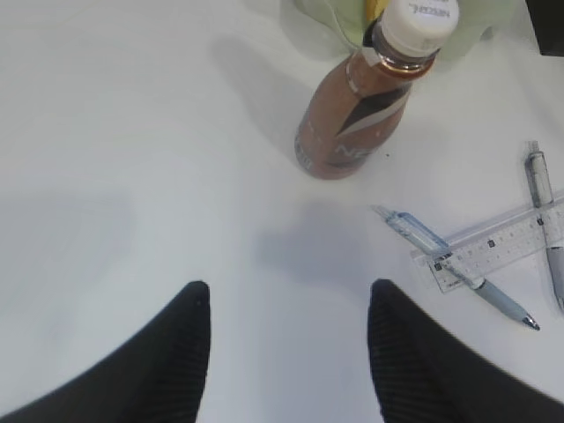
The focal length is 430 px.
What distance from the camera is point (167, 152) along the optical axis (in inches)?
12.81

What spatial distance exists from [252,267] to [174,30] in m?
0.204

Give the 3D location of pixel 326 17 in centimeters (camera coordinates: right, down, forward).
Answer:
(3.6, -14.8, 35.8)

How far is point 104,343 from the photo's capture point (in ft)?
0.919

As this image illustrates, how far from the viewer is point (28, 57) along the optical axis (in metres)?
0.329

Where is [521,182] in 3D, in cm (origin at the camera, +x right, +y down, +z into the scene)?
(20.3, -1.3, 37.3)

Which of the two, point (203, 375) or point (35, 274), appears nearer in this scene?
point (203, 375)

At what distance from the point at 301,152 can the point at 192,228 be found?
9.8 centimetres

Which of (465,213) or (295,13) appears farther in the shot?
(295,13)

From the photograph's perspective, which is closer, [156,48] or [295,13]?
[156,48]

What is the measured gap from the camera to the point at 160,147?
32.6 cm

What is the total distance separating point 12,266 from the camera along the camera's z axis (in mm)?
284

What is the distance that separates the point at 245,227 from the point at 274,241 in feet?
0.078

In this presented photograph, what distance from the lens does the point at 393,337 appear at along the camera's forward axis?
97 millimetres

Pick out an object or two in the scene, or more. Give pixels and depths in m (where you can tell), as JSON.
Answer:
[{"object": "coffee", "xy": [367, 98], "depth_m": 0.238}, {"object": "blue-grey pen", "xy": [458, 274], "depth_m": 0.327}, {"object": "clear ruler", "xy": [503, 250]}]

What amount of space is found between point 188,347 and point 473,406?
5.7cm

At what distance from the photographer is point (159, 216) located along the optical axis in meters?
0.310

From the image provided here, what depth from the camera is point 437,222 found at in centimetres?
34.7
